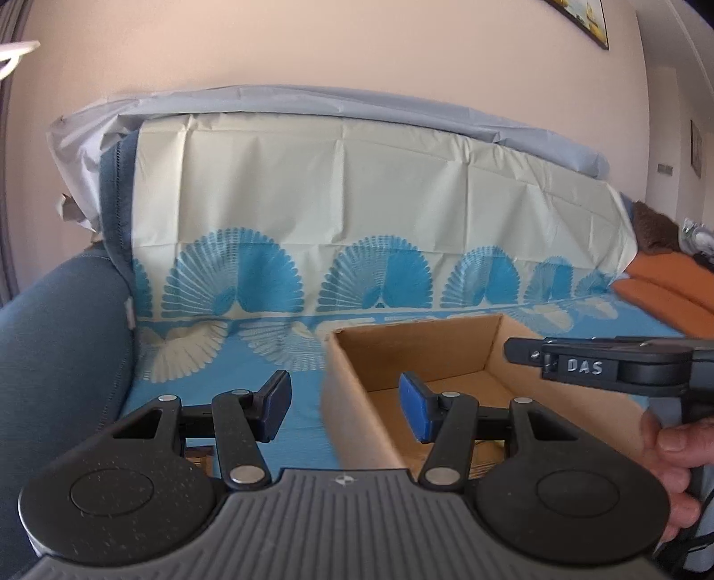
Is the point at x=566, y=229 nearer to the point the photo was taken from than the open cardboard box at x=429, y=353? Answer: no
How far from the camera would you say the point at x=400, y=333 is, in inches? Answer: Close to 16.7in.
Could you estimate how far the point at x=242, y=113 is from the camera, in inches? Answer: I'd estimate 21.6in.
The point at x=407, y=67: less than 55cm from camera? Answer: no
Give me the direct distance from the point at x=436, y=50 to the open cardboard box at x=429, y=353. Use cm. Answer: About 85.4cm apart.
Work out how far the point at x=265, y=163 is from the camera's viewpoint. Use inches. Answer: It's 22.5in away.
